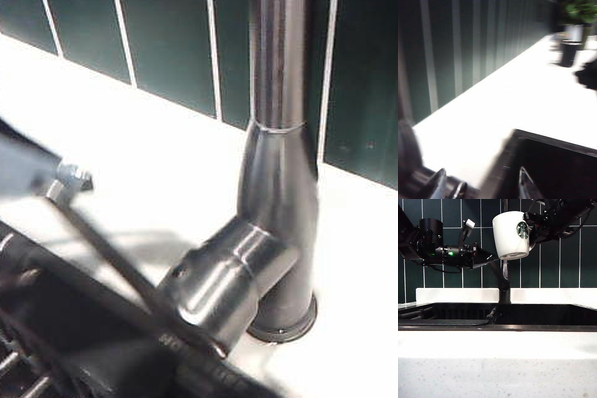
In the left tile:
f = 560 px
### The surface at x=149, y=238 is how far from the camera (inches)? A rough figure will do. Digits only.
15

### The surface at x=323, y=206 and the surface at x=24, y=0: distance (inches)? A rough figure will do. Digits only.
11

### What distance separates the surface at x=256, y=291 from the surface at x=350, y=258 (inches)? A rough figure will do. Digits only.
5

### How far from the camera would you say the surface at x=266, y=189 is (inches)? A rough figure will do. Digits only.
10

### Let me know the depth of the surface at x=24, y=0. (Unit: inches) A rough figure will do. Digits only.
17

